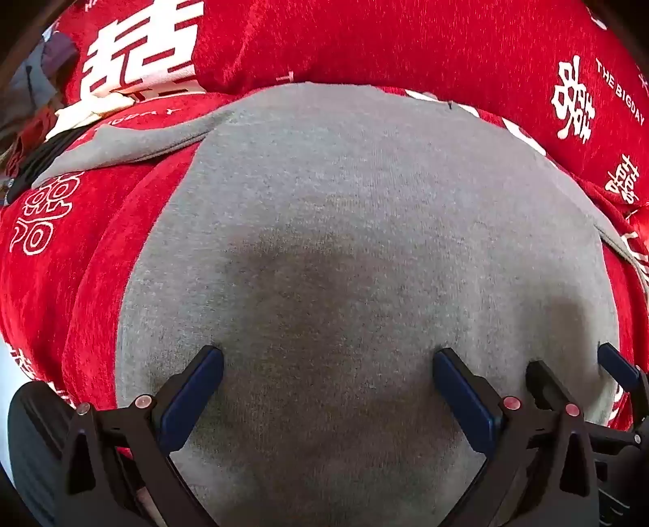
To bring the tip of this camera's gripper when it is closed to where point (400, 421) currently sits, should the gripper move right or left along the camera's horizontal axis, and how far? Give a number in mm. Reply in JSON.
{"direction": "right", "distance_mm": 39}

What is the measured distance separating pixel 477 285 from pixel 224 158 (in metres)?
0.210

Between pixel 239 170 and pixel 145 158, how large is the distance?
0.507 ft

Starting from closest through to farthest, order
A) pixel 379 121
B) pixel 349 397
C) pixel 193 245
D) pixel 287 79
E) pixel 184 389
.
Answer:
pixel 184 389 → pixel 349 397 → pixel 193 245 → pixel 379 121 → pixel 287 79

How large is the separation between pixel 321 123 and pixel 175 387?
20.8 centimetres

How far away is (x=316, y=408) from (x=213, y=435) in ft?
0.189

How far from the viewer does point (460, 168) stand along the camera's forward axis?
0.168 m

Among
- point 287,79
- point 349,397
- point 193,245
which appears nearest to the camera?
point 349,397

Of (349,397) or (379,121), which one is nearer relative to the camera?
(349,397)

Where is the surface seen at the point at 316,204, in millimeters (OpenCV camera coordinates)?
(-6, -46, 157)

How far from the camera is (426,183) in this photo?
16.3 centimetres

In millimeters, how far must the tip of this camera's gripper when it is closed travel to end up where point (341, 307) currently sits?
20

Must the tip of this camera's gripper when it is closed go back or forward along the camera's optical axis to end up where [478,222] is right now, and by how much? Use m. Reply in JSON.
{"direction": "forward", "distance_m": 0.025}

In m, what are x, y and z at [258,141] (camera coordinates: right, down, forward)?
(-0.058, -0.115, 0.186)

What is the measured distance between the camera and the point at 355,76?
0.312 metres

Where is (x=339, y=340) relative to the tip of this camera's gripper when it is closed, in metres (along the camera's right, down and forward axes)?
(0.007, -0.001, -0.004)

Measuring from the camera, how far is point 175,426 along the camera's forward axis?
6.9cm

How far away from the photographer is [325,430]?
0.356 feet

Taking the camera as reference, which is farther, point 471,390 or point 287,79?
point 287,79

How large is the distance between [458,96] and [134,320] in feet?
1.668

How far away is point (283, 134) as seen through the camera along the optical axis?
190mm

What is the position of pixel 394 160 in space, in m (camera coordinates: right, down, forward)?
(0.051, -0.085, 0.167)

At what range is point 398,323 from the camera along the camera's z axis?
129 millimetres

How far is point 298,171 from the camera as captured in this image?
0.170 meters

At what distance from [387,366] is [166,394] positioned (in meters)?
0.106

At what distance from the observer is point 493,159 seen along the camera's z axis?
184 mm

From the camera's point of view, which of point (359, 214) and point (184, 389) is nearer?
point (184, 389)
